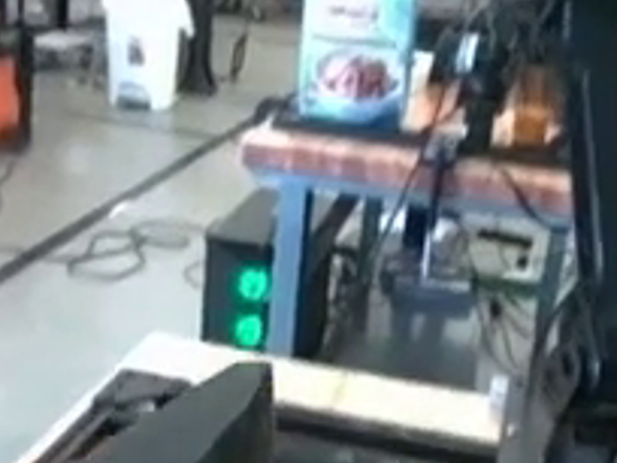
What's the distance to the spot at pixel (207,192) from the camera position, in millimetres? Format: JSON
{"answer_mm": 4427}
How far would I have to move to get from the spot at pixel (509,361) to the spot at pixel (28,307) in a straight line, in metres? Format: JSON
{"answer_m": 1.493}
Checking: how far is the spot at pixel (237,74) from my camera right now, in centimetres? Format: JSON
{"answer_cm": 618.9}
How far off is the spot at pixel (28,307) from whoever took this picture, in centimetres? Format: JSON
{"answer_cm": 313.7}
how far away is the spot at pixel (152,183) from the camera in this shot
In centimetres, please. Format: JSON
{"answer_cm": 445.2}
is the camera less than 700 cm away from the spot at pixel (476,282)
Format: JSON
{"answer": true}
